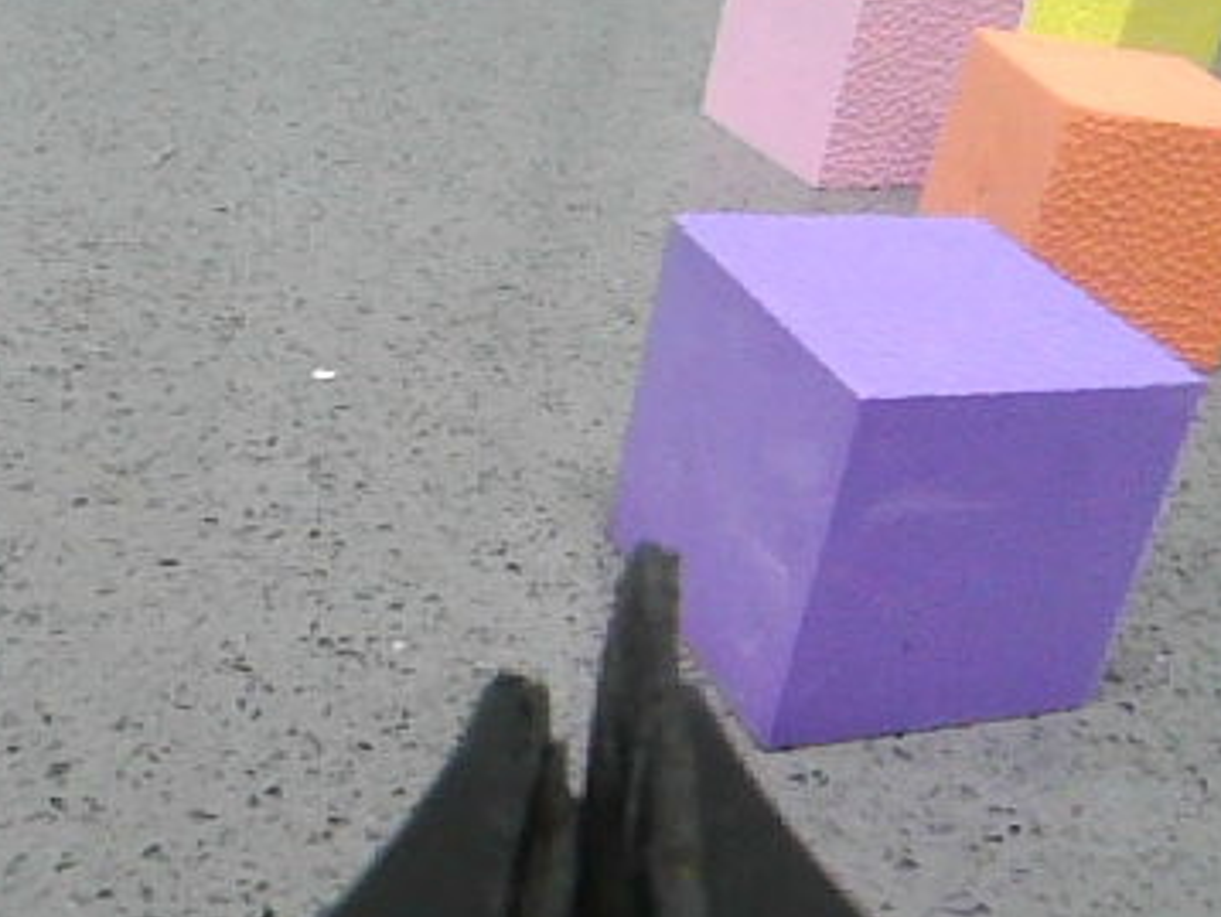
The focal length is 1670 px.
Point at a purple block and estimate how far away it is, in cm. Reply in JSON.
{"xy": [905, 448], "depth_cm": 22.3}
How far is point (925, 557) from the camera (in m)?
0.23
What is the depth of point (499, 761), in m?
0.10
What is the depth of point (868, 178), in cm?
48.2
